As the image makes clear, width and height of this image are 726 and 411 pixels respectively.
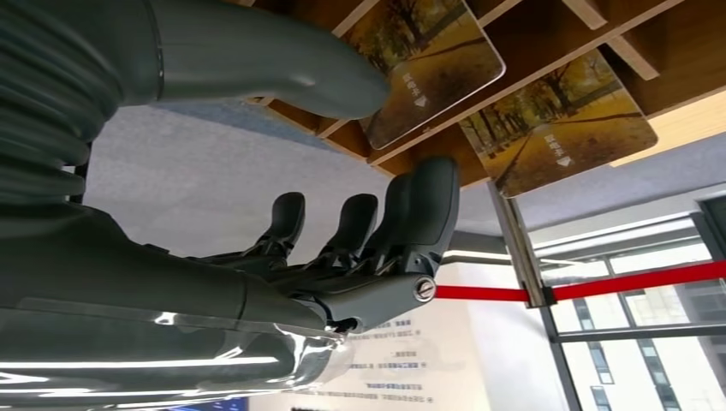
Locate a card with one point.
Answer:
(429, 60)

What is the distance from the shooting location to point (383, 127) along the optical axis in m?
0.136

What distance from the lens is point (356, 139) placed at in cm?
16.7
